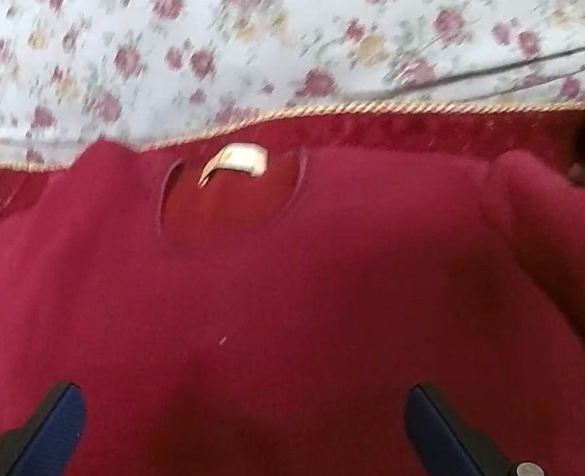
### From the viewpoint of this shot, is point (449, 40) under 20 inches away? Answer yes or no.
Yes

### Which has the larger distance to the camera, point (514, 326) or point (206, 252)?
Point (206, 252)

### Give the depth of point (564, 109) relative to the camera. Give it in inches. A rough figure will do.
Approx. 11 inches

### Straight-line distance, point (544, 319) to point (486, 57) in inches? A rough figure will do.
Approx. 8 inches

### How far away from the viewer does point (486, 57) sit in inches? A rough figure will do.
Approx. 11 inches

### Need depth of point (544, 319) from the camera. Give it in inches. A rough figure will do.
Approx. 6 inches

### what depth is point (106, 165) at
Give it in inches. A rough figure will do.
Approx. 10 inches

